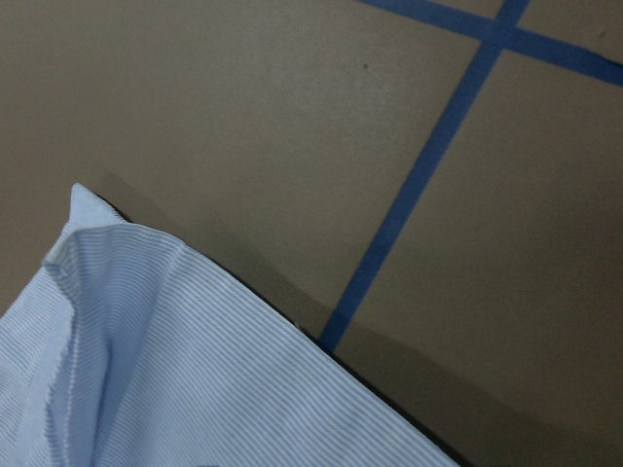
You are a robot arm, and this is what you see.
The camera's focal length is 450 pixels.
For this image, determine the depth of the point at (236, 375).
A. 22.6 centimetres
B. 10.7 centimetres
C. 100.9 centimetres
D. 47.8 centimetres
A.
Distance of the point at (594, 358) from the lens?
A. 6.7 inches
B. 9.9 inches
A.
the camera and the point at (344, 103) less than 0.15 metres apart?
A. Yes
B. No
B.
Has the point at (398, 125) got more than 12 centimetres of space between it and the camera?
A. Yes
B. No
A.
